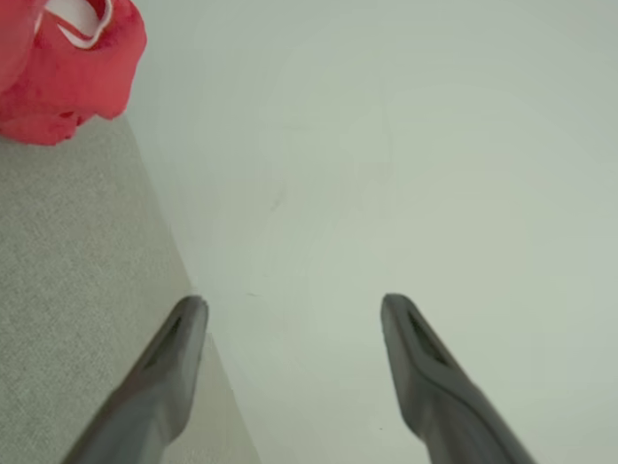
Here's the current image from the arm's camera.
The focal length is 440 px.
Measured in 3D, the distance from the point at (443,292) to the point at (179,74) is 52 centimetres.
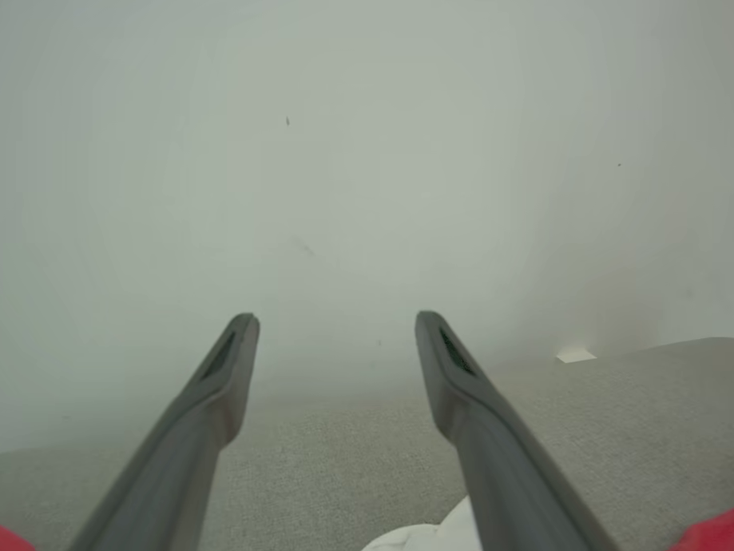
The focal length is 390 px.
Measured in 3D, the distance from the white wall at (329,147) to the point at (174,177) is 19 centimetres.
